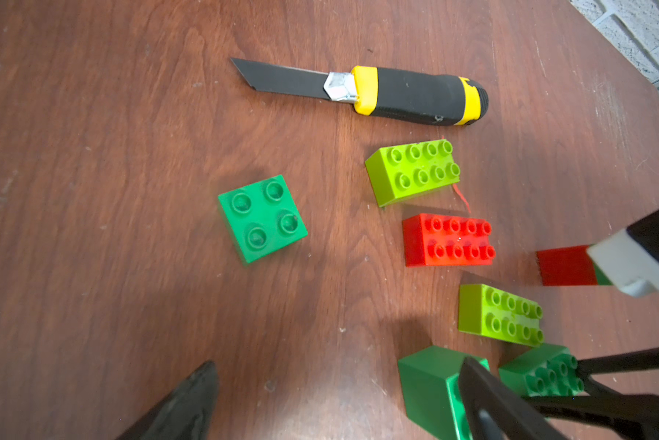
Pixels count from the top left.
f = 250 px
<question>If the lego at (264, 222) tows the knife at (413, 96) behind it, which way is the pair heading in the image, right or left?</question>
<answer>left</answer>
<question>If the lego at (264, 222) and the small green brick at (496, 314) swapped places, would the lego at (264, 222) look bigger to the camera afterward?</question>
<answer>no</answer>
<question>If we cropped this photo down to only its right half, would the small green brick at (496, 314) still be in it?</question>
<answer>yes</answer>
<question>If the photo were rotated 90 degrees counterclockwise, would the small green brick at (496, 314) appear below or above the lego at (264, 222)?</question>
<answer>above</answer>
